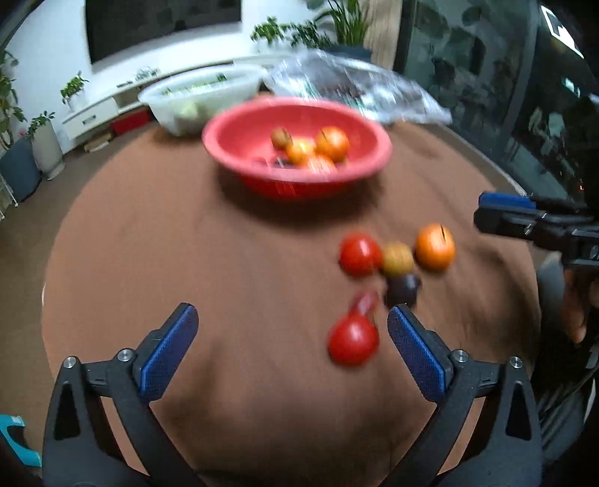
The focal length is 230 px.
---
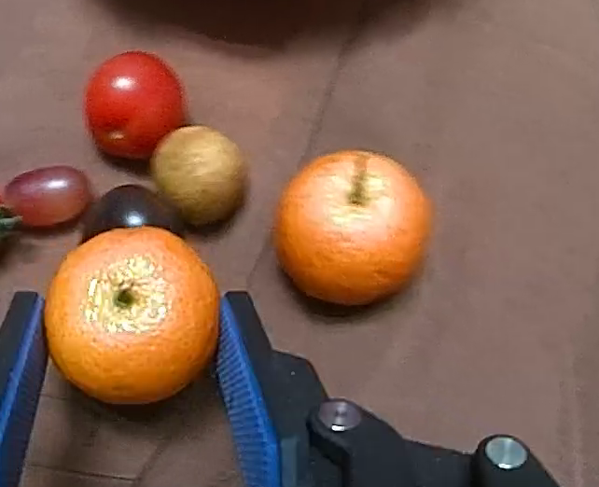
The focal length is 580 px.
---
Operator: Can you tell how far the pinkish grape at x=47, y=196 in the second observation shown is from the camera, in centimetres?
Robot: 15.2cm.
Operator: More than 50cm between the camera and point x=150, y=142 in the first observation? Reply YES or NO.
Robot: NO.
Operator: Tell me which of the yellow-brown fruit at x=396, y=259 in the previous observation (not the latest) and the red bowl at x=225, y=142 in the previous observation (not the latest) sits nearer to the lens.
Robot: The yellow-brown fruit.
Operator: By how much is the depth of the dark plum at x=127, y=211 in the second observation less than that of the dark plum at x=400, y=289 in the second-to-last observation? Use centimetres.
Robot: 2.2cm.
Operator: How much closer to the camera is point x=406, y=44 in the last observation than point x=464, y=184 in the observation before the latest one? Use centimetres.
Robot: 10.8cm.
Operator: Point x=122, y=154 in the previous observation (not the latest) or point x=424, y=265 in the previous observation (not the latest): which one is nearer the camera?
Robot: Point x=424, y=265 in the previous observation (not the latest).
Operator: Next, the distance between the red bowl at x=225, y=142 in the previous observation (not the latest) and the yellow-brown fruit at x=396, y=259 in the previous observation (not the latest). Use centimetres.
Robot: 23.2cm.
